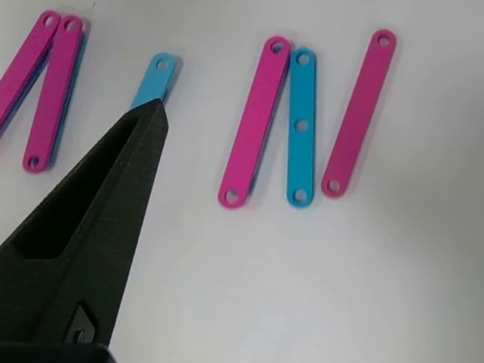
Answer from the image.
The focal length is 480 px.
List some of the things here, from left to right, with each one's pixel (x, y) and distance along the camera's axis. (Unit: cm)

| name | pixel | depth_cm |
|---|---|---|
| pink plastic strip | [62, 61] | 37.5 |
| blue plastic strip | [157, 81] | 36.0 |
| pink plastic strip | [272, 66] | 34.9 |
| blue plastic strip | [300, 180] | 33.1 |
| pink plastic strip | [363, 101] | 33.8 |

